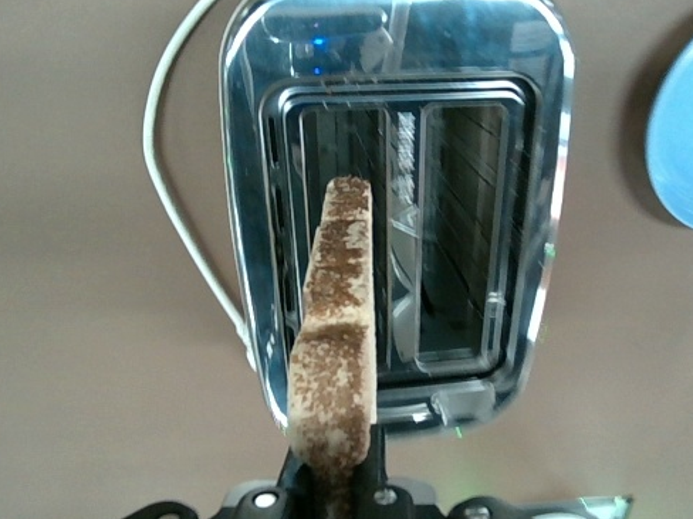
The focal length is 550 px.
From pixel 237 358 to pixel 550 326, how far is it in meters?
0.290

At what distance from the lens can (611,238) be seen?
473mm

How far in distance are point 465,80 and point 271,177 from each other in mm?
91

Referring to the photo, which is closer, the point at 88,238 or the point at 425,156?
the point at 425,156

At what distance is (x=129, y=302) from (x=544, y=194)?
13.76 inches

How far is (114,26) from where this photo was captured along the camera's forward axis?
36.8 cm

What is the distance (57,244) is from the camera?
1.428 feet

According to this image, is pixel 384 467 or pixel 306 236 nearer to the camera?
pixel 384 467

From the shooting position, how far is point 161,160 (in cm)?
41.1

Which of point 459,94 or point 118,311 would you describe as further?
point 118,311

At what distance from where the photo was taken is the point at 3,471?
0.534 metres

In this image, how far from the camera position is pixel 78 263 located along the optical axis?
44.3 centimetres

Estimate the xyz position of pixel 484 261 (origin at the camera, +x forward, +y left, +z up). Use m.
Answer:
(0.275, -0.070, -0.001)

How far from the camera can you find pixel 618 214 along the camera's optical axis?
463 mm

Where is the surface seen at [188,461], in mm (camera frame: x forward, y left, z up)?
(549, 155, -198)

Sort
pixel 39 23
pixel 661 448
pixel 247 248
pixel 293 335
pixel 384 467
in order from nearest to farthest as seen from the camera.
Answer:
pixel 384 467 < pixel 247 248 < pixel 293 335 < pixel 39 23 < pixel 661 448

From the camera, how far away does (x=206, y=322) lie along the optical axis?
0.478 metres

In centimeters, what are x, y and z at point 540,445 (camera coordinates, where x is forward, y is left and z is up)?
(58.3, -20.8, -20.1)

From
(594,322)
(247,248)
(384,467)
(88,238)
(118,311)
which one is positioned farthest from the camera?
(594,322)

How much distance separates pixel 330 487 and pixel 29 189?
379mm

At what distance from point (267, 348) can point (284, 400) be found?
0.034 metres

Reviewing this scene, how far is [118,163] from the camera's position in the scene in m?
0.410

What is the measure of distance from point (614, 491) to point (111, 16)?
2.259 ft
